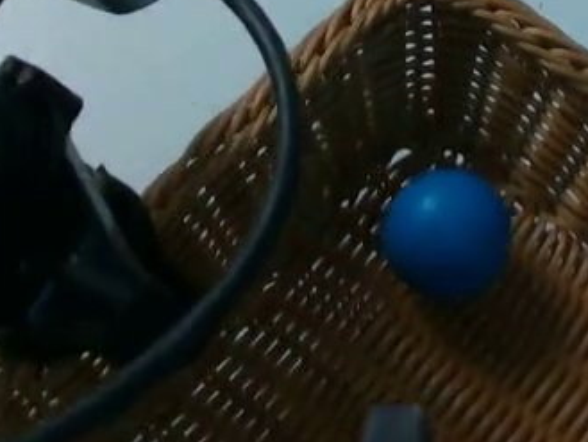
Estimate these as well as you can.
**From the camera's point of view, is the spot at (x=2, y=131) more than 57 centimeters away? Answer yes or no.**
no

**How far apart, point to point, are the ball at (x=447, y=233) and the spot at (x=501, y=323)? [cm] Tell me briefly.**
The ball at (x=447, y=233) and the spot at (x=501, y=323) are 6.1 centimeters apart.

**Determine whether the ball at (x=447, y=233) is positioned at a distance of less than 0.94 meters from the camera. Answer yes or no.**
yes

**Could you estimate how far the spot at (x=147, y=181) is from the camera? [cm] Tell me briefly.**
The camera sees the spot at (x=147, y=181) at a depth of 46.6 centimeters.

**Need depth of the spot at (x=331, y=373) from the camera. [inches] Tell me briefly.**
Measured from the camera, the spot at (x=331, y=373) is 17.1 inches away.

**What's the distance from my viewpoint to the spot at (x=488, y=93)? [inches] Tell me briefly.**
The spot at (x=488, y=93) has a depth from the camera of 16.9 inches.

